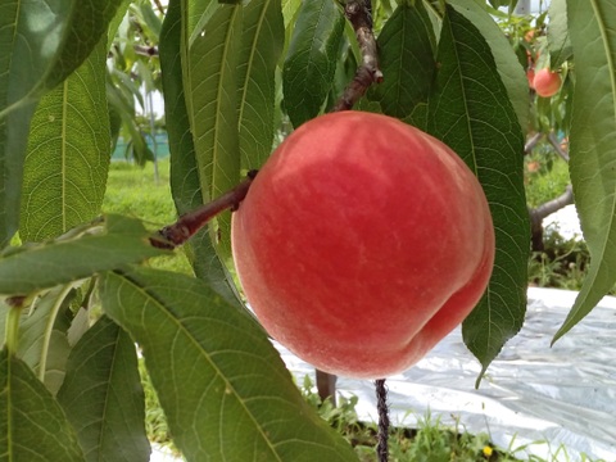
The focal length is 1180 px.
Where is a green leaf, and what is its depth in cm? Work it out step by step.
Pixel: (496, 168)
Opposite edges: (452, 7), (480, 376)
Size in pixels = √((480 - 452)² + (376 - 7)²) = 370 px
True size ≈ 13.6 cm
Distance = focal length · true size / size in pixels = 1180 · 13.6 / 370 = 43.4 cm
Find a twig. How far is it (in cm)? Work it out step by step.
Pixel: (200, 216)
Opposite edges: (155, 247), (256, 175)
Size in pixels = √((256 - 155)² + (247 - 175)²) = 124 px
True size ≈ 3.6 cm
Distance = focal length · true size / size in pixels = 1180 · 3.6 / 124 = 34.3 cm
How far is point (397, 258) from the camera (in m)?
0.329
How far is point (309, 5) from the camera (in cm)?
47.2
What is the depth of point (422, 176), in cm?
34.0
